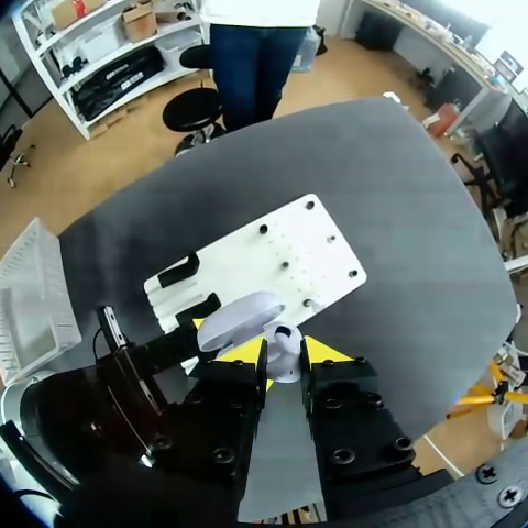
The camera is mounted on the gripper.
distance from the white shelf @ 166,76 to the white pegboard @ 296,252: 1.906m
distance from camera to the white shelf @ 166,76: 1.197m
